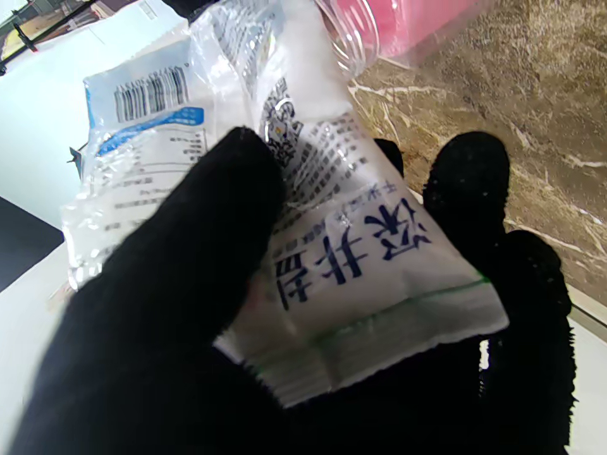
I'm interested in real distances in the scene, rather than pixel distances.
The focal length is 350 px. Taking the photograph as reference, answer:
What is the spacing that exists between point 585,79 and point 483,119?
95mm

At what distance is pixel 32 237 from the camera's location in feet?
11.08

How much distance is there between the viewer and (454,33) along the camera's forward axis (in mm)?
259

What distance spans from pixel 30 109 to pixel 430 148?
9.652 ft

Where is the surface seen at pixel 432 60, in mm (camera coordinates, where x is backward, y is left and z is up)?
(-297, -112, 145)

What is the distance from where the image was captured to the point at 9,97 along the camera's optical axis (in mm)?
2339

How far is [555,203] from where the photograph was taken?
301 millimetres

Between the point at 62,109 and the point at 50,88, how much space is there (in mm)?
166

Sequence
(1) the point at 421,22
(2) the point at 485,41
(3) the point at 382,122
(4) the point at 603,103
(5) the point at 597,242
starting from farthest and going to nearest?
(3) the point at 382,122
(5) the point at 597,242
(2) the point at 485,41
(4) the point at 603,103
(1) the point at 421,22

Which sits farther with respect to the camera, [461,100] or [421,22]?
[461,100]

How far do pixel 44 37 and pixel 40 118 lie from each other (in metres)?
1.44

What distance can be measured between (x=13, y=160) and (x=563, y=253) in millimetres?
3514

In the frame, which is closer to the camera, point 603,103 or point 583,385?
point 603,103

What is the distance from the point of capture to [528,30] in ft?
0.69

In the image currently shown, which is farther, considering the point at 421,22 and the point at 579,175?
the point at 579,175

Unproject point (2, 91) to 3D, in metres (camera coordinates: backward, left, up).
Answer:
(-2.302, 1.929, 0.867)

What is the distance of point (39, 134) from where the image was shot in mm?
2602

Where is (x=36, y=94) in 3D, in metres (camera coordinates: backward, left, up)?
(-2.350, 1.745, 0.870)

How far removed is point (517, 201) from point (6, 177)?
3.65 metres

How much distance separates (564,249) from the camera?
0.34 meters

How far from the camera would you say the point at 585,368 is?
386mm

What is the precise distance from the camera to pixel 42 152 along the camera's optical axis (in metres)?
2.73

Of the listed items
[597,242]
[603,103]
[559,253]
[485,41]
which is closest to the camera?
[603,103]
